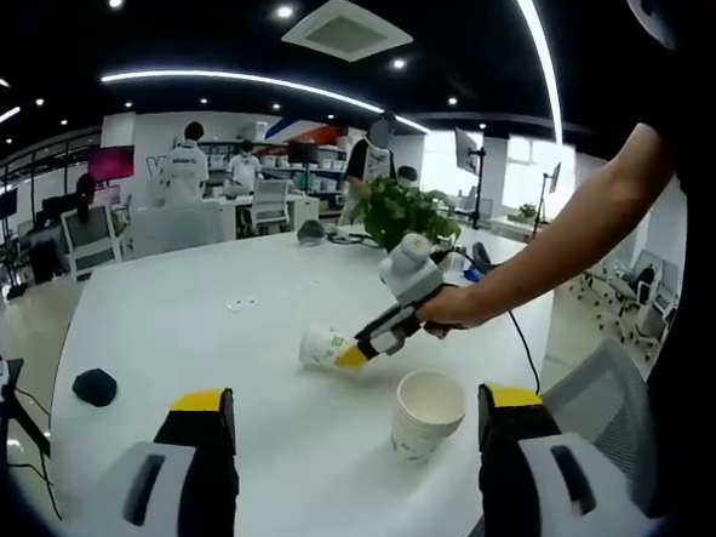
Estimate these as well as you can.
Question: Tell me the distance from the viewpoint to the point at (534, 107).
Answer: 10.5 ft

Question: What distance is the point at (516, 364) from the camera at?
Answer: 1.4 ft

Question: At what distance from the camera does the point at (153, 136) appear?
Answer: 10.2 ft

